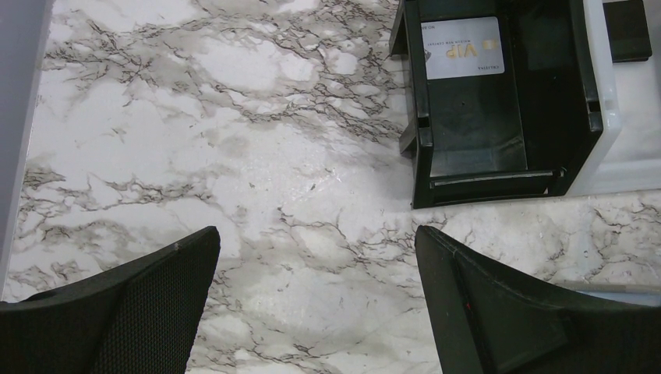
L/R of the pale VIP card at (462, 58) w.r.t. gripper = right
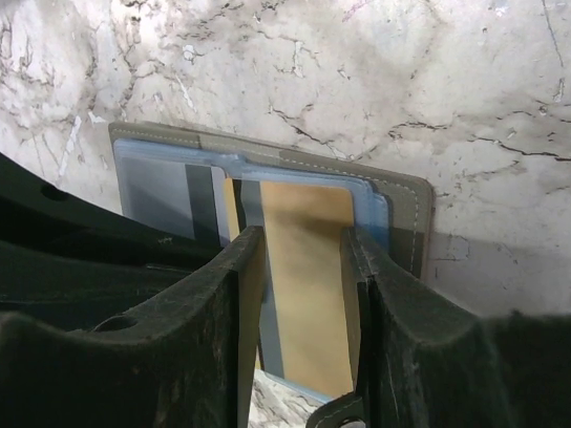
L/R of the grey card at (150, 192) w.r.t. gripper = left
